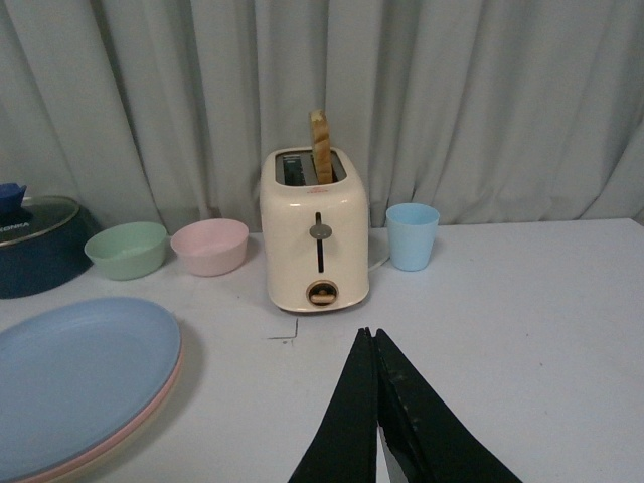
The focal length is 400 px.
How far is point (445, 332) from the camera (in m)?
0.488
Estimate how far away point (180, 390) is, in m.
0.419
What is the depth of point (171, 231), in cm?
71.8
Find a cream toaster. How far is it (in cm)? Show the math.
Pixel: (314, 221)
Endpoints: (263, 233), (367, 224)
Size in pixels = √((367 − 263)² + (233 − 224)²) = 104 px
Real size ≈ 12.5 cm
Depth = focal length × real size ÷ size in pixels = 400 × 12.5 ÷ 104 = 48.1 cm
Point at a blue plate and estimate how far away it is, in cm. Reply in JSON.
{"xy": [84, 364], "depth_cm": 45.1}
